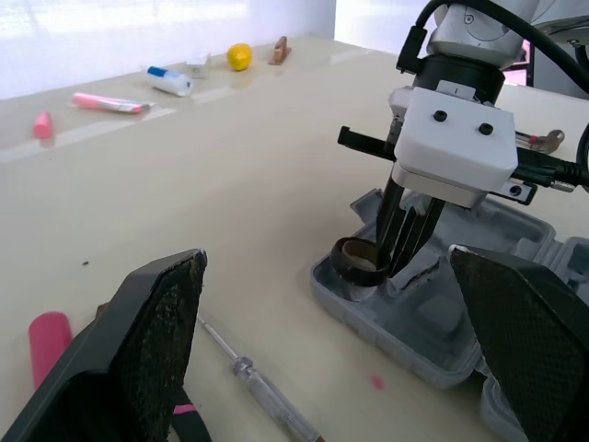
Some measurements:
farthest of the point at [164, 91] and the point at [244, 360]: point at [164, 91]
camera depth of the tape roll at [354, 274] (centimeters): 22.9
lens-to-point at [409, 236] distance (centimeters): 22.8
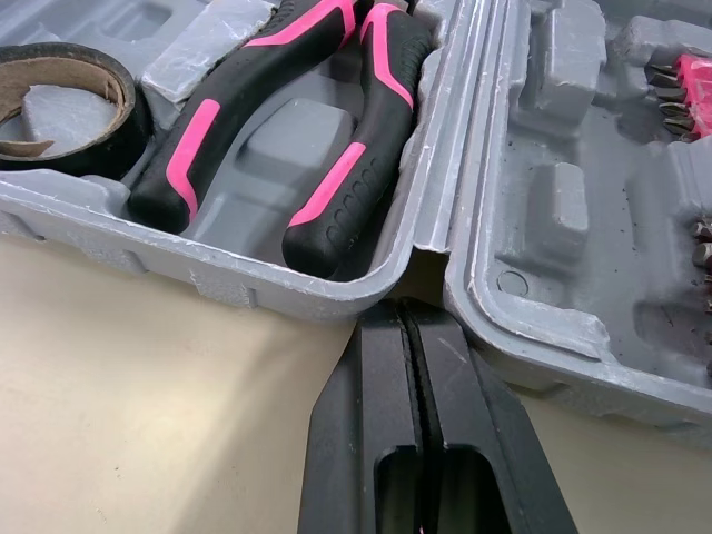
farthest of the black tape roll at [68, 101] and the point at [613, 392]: black tape roll at [68, 101]
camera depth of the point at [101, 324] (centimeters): 10.4
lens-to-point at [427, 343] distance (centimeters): 7.1
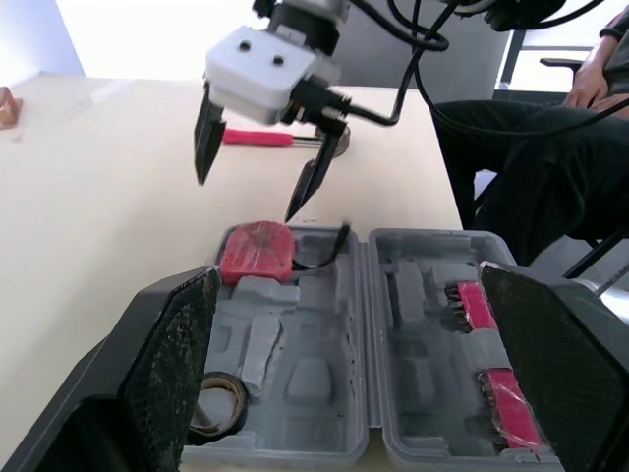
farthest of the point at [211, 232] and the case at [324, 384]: point at [211, 232]
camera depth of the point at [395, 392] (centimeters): 23.6
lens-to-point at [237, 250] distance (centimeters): 31.6
